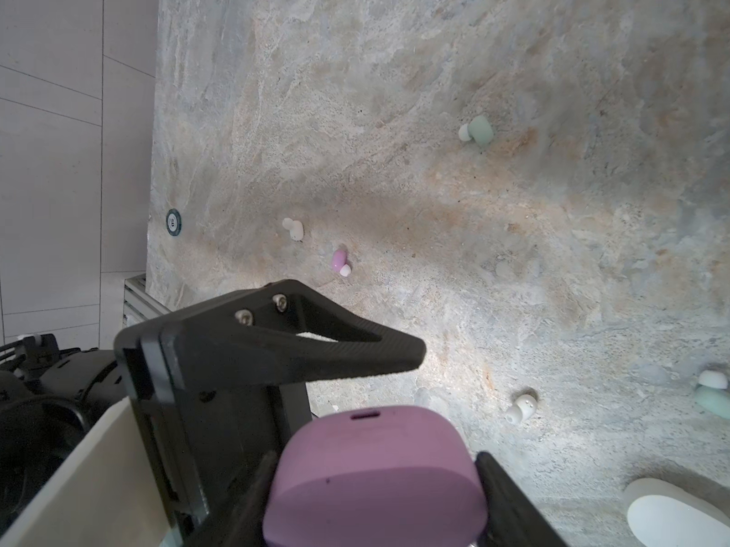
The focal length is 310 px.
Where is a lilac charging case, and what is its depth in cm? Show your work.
Position in the image: (373, 492)
Endpoints: (274, 476), (479, 476)
Span in the image = 479 − 274 = 205 px
Physical span ≈ 5.3 cm
Distance = focal length × physical span ÷ span in the image = 310 × 5.3 ÷ 205 = 8.0 cm
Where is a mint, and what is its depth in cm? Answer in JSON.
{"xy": [716, 398], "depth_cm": 18.7}
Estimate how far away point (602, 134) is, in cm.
21.2
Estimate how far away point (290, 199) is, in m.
0.368
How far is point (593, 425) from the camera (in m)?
0.234
